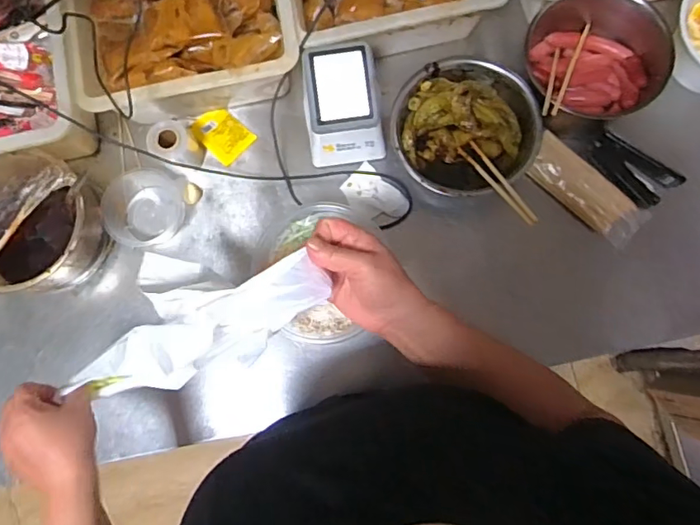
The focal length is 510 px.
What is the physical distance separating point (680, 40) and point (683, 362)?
725mm

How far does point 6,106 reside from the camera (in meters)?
0.727

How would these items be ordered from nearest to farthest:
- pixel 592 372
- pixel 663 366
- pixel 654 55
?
pixel 654 55 → pixel 663 366 → pixel 592 372

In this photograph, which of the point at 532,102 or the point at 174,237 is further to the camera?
the point at 174,237

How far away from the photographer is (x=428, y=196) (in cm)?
68.4

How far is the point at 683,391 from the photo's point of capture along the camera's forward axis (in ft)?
3.631

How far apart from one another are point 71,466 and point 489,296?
51.5 cm

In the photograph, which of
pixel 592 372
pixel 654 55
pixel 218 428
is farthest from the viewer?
pixel 592 372

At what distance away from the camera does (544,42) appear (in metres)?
0.697

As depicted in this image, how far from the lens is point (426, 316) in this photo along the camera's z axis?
1.499ft

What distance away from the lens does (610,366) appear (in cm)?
135.6

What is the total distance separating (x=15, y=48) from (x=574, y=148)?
2.545 feet

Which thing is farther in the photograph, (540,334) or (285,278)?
(540,334)

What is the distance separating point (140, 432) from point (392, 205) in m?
0.438

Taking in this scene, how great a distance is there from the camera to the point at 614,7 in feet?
2.111

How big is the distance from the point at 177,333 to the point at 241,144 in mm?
335

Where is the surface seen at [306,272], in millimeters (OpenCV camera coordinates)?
(-37, 9, 438)

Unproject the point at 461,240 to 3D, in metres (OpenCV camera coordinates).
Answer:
(0.149, -0.029, 0.681)

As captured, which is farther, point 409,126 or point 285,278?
point 409,126

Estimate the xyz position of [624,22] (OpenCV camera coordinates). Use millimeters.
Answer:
(345, -301, 636)

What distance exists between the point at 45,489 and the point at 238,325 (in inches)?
8.54

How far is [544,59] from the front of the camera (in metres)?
0.682

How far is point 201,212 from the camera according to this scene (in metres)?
0.696
